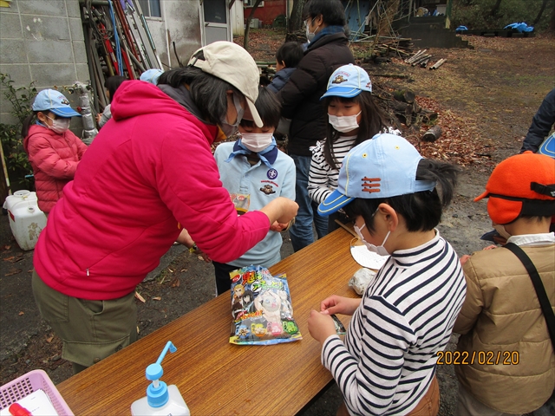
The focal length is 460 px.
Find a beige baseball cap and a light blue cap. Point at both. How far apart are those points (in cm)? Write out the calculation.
Beige baseball cap: pixel (231, 70), depth ≈ 112.5 cm
Light blue cap: pixel (376, 172), depth ≈ 93.4 cm
Difference in the image plane ≈ 40.7 cm
Depth difference = 112.5 - 93.4 = 19.1 cm
Total distance = sqrt(difference in the image plane^2 + depth difference^2) = sqrt(40.7^2 + 19.1^2) = 45.0 cm
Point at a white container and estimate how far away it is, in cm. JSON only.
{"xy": [25, 217], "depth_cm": 273.3}
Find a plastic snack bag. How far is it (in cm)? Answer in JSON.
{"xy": [261, 308], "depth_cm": 123.4}
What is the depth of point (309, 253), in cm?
161.4
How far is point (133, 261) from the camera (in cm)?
114.8
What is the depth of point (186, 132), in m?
1.028
